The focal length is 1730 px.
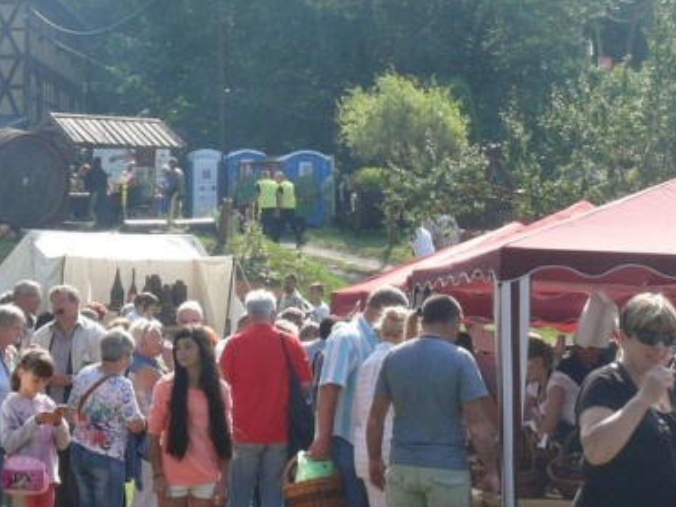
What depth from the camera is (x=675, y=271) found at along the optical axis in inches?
346

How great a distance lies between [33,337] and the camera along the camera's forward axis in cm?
1167

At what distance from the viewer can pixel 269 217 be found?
39.3 m

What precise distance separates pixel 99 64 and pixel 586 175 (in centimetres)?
2238

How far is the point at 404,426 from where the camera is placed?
26.6 feet

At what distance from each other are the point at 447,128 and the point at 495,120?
13122mm

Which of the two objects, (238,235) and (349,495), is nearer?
(349,495)

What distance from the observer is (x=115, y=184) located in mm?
39553

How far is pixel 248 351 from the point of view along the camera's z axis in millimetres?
10246

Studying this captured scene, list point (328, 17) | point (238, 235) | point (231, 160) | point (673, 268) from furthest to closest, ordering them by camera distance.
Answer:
point (328, 17)
point (231, 160)
point (238, 235)
point (673, 268)

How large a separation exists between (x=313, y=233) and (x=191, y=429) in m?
33.6

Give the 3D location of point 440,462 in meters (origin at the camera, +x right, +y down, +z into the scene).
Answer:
(0.48, 0.97, 8.08)

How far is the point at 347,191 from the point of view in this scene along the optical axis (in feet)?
141

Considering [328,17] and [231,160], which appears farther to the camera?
[328,17]

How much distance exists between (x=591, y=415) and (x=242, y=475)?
194 inches

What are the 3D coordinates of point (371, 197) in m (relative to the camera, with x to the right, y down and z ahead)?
(0.80, -1.36, 41.98)

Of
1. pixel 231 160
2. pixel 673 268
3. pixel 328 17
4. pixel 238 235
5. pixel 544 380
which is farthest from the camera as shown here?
pixel 328 17

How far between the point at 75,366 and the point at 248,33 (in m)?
45.2

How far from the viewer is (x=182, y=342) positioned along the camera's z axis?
28.9 ft

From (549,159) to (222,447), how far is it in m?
35.5

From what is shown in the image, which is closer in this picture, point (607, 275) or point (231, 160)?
point (607, 275)

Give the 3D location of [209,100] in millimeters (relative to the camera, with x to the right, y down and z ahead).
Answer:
(-4126, -4906, 55853)

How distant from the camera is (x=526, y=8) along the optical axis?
54895mm
